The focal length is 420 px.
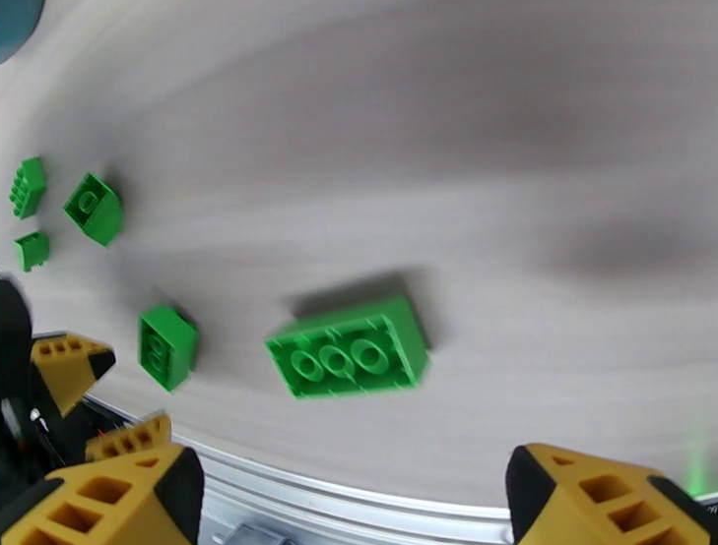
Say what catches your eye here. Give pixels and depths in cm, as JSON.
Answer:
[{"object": "long green brick", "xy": [349, 358], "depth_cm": 16.3}]

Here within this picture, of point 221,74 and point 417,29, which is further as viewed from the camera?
point 221,74

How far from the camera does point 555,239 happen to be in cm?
13.2

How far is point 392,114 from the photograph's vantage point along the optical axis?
0.460ft

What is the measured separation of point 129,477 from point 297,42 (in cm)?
15.5

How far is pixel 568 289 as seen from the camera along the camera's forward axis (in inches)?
5.34

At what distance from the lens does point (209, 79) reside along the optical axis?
0.166 m

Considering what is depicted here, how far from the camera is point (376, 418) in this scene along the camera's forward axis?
0.197 meters

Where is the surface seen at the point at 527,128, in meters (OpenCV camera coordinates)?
(0.055, -0.047, 0.122)

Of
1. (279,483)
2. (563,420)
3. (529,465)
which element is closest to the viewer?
(529,465)

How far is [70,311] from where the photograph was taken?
12.85 inches

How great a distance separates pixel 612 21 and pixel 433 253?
0.358ft

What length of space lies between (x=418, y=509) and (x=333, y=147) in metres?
0.203

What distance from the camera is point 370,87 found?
5.49 inches

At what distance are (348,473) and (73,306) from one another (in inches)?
11.49

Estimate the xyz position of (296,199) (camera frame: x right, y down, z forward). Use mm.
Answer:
(-26, -30, 170)

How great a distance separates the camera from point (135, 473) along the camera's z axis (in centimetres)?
7.1

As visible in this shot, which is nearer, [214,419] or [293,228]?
[293,228]
